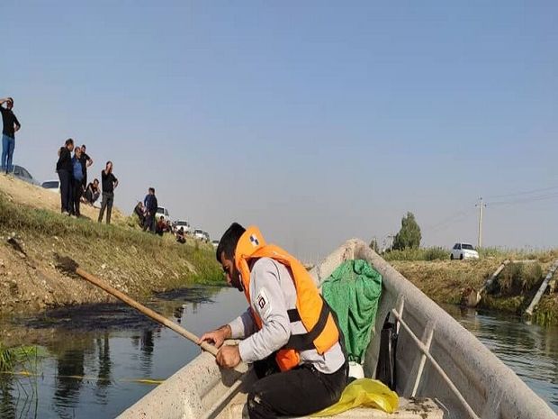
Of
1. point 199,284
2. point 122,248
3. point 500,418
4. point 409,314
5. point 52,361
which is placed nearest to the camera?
point 500,418

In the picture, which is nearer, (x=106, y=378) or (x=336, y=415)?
(x=336, y=415)

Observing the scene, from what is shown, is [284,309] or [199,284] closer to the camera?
[284,309]

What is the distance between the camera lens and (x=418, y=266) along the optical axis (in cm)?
3275

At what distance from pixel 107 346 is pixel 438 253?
33.6 meters

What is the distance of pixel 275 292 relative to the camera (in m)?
3.57

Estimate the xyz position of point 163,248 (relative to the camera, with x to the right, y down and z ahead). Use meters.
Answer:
(-4.40, 1.47, 23.66)

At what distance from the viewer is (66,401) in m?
7.05

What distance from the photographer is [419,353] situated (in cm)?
515

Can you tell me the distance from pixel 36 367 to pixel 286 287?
5.52 meters

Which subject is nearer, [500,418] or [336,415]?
[500,418]

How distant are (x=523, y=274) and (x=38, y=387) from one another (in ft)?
64.3

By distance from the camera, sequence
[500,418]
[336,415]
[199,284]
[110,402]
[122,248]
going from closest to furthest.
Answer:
[500,418], [336,415], [110,402], [122,248], [199,284]

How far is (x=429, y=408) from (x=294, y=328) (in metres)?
1.14

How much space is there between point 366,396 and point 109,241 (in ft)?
49.5

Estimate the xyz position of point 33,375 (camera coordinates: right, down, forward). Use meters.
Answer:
(-3.00, 2.03, 7.61)

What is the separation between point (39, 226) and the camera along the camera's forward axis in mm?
14016

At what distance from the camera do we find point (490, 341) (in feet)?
46.6

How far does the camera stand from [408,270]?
3198cm

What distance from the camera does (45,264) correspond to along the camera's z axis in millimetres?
12758

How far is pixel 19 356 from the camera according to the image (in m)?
8.34

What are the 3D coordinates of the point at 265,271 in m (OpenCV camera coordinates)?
(-0.08, 0.36, 3.60)

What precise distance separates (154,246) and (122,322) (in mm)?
10356
